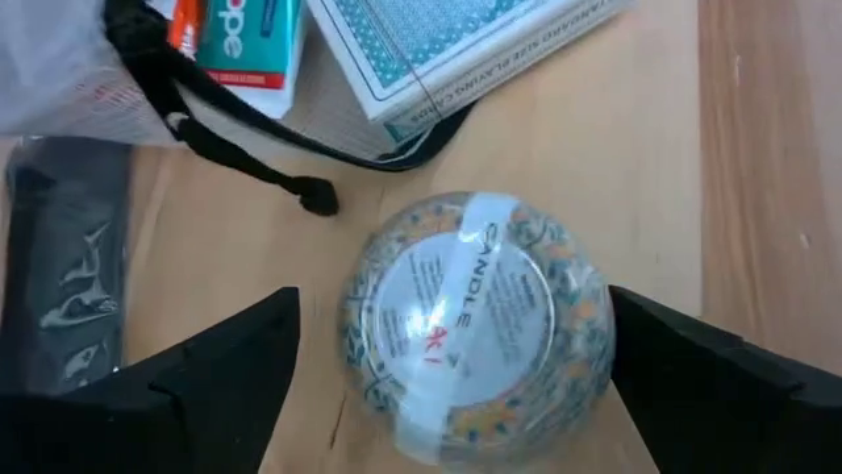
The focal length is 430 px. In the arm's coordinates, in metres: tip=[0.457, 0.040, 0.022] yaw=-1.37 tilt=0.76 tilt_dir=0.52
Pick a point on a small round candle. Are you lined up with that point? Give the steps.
Small round candle: pixel (476, 323)
Spot straight below the gripper: (460, 310)
Offset right in the image ≈ 0.007 m
Offset up in the image ≈ -0.006 m
Image right, in the arm's axes = (cos(yaw), sin(yaw)) = (cos(-1.37), sin(-1.37)) = (0.199, -0.980)
Image up, in the arm's axes = (-sin(yaw), cos(yaw)) = (0.980, 0.199)
Move = offset right × image right + offset up × image up = 0.007 × (0.199, -0.980) + (-0.006) × (0.980, 0.199) = (-0.004, -0.008) m
Goal = tip + move = (0.457, 0.040) + (-0.004, -0.008) = (0.453, 0.032) m
Length of the move = √((-0.004)² + (-0.008)²) = 0.009 m
Lined up (within 0.02 m)? 0.009 < 0.02, so yes
